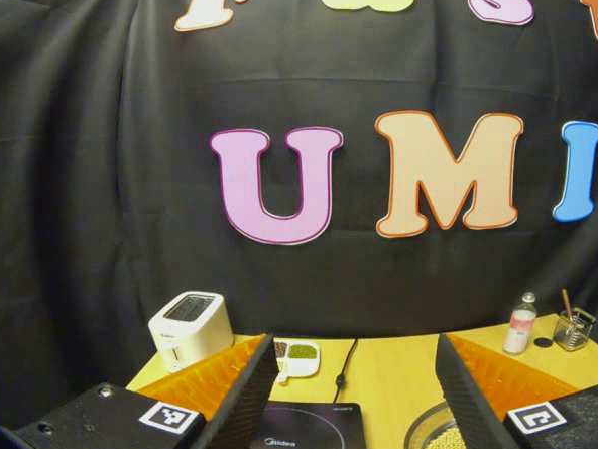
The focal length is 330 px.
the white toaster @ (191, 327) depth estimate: 0.608 meters.
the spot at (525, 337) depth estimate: 0.564 meters.
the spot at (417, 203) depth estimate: 0.654 meters.
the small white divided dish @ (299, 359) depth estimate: 0.691 meters.
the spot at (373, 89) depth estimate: 0.609 meters.
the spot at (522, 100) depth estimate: 0.549 meters.
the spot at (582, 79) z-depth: 0.481 meters.
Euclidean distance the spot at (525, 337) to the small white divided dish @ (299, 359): 0.528 meters.
